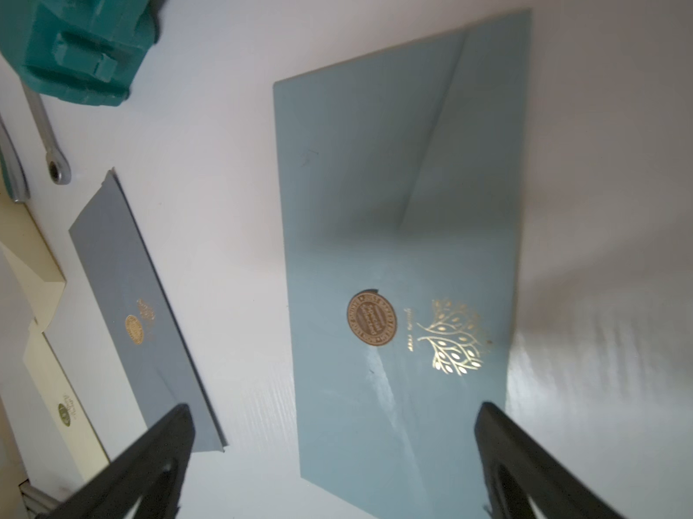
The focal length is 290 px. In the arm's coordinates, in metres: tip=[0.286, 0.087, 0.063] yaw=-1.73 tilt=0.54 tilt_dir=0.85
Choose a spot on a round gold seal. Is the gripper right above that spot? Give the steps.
Round gold seal: at (371, 318)
Spot straight below the gripper: (385, 345)
Error right in the picture ≈ -0.008 m
Error up in the picture ≈ 0.012 m
Picture right, in the arm's axes = (cos(yaw), sin(yaw)) = (cos(-1.73), sin(-1.73)) = (-0.159, -0.987)
Picture up, in the arm's axes = (-sin(yaw), cos(yaw)) = (0.987, -0.159)
Move = error right × picture right + error up × picture up = -0.008 × (-0.159, -0.987) + 0.012 × (0.987, -0.159) = (0.013, 0.006) m
Target = tip + move = (0.286, 0.087) + (0.013, 0.006) = (0.299, 0.093) m
Distance to move = √(0.013² + 0.006²) = 0.014 m
Lined up (within 0.02 m)? 0.014 < 0.02, so yes
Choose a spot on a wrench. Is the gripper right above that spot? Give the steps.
Wrench: at (58, 164)
Spot straight below the gripper: (385, 345)
Error right in the picture ≈ -0.301 m
Error up in the picture ≈ 0.094 m
Picture right, in the arm's axes = (cos(yaw), sin(yaw)) = (cos(-1.73), sin(-1.73)) = (-0.159, -0.987)
Picture up, in the arm's axes = (-sin(yaw), cos(yaw)) = (0.987, -0.159)
Move = error right × picture right + error up × picture up = -0.301 × (-0.159, -0.987) + 0.094 × (0.987, -0.159) = (0.141, 0.282) m
Target = tip + move = (0.286, 0.087) + (0.141, 0.282) = (0.427, 0.369) m
Distance to move = √(0.141² + 0.282²) = 0.315 m
Lined up (within 0.02 m)? 0.315 ≥ 0.02, so no
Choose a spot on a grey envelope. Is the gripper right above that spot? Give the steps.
Grey envelope: at (107, 240)
Spot straight below the gripper: (385, 345)
Error right in the picture ≈ -0.250 m
Error up in the picture ≈ 0.033 m
Picture right, in the arm's axes = (cos(yaw), sin(yaw)) = (cos(-1.73), sin(-1.73)) = (-0.159, -0.987)
Picture up, in the arm's axes = (-sin(yaw), cos(yaw)) = (0.987, -0.159)
Move = error right × picture right + error up × picture up = -0.250 × (-0.159, -0.987) + 0.033 × (0.987, -0.159) = (0.072, 0.242) m
Target = tip + move = (0.286, 0.087) + (0.072, 0.242) = (0.358, 0.329) m
Distance to move = √(0.072² + 0.242²) = 0.252 m
Lined up (within 0.02 m)? 0.252 ≥ 0.02, so no
